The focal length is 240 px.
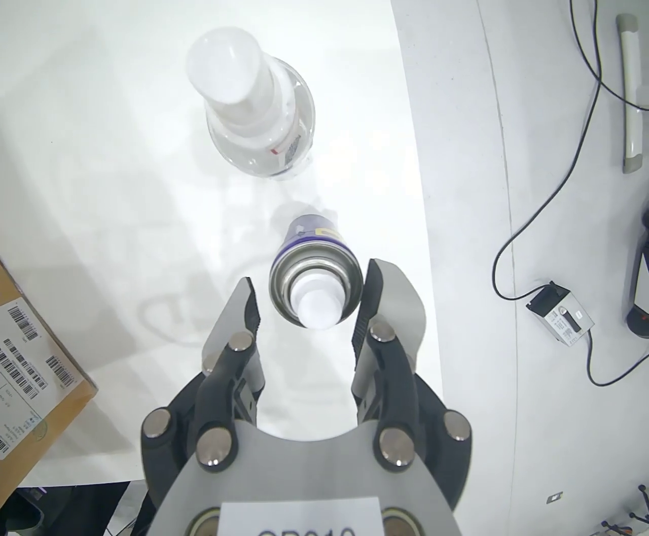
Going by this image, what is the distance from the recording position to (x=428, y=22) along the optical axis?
1.951ft

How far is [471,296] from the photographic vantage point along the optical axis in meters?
0.851

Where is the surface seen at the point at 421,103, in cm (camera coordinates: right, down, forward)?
(29.2, -45.0, 66.1)

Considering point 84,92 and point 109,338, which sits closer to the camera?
point 84,92

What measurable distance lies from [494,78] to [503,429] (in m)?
1.418

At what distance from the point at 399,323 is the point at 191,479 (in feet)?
0.238

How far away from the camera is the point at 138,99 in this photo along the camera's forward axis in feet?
0.516

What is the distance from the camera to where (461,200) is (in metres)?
0.748

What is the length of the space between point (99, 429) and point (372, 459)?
1.226ft

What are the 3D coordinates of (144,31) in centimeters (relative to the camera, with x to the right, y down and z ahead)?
(-11.1, -15.1, 14.3)

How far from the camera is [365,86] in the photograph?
0.159 m

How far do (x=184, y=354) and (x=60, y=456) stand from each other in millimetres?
272

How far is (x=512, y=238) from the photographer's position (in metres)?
0.787

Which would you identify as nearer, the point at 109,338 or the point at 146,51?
the point at 146,51

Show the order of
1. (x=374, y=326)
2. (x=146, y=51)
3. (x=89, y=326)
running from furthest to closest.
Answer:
(x=89, y=326) → (x=146, y=51) → (x=374, y=326)

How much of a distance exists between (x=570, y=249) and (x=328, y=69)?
1.104 metres

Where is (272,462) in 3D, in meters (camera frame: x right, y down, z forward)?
(-0.010, 0.045, 0.055)

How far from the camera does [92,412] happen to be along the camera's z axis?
0.261m

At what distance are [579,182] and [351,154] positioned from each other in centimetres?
103.0

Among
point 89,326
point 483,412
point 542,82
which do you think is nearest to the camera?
point 89,326

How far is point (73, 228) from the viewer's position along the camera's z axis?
0.614 feet

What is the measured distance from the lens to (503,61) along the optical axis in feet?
2.054
